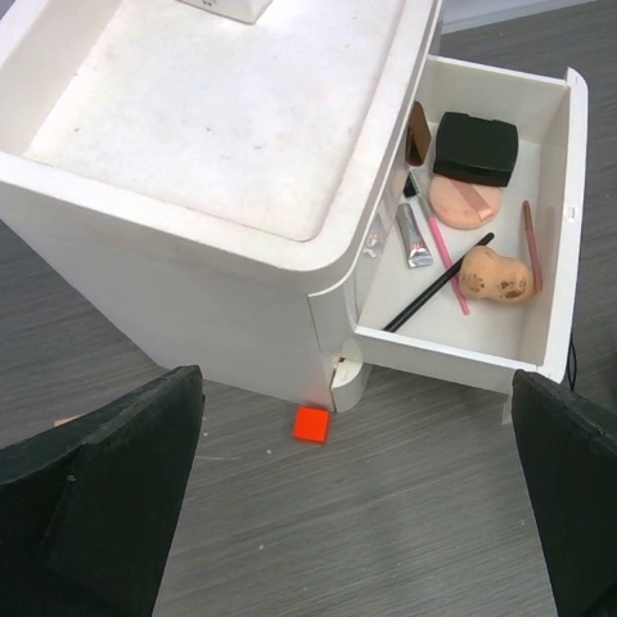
- If the photo is revealed on screen with an upward wipe, which of the black compact or the small red cube @ (314, 418) shows up first?
= the small red cube
- If a line-scan sensor read this frame column by column starting from the left edge, which would it capture first, the small red cube @ (314, 418) or the black compact?
= the small red cube
- If I put my fingers on the right side of the small red cube @ (314, 418), from the camera's view, are they between the small red cube @ (314, 418) and the black compact?
= yes
